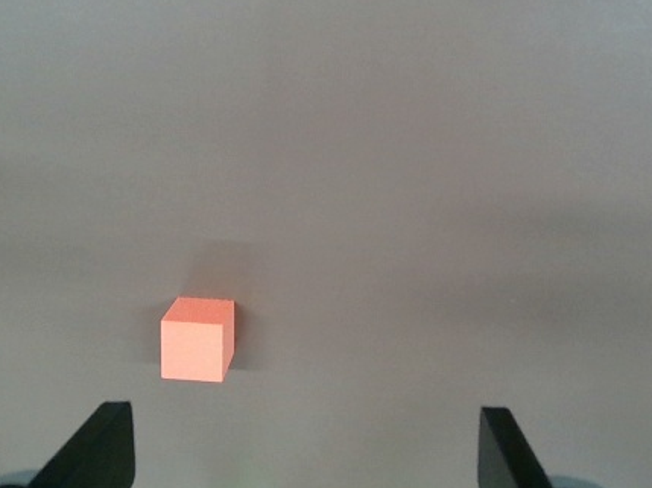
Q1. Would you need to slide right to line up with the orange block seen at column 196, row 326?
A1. No.

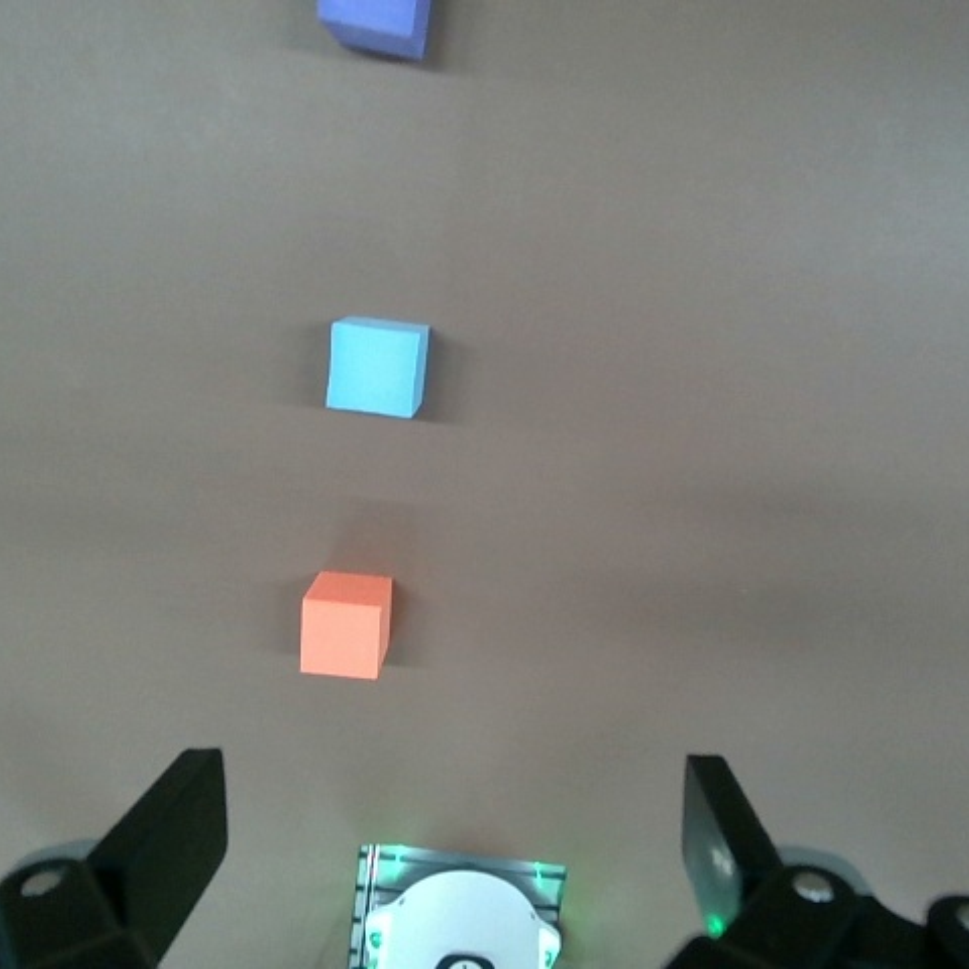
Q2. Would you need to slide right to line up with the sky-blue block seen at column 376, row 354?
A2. No.

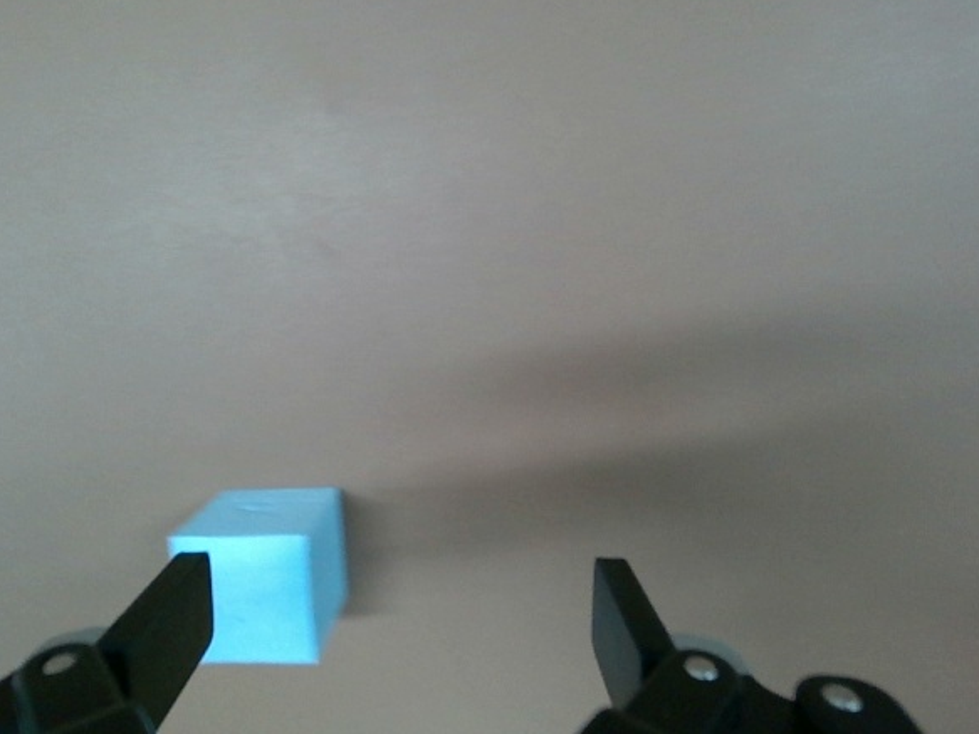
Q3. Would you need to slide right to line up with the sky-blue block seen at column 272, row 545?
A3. No.

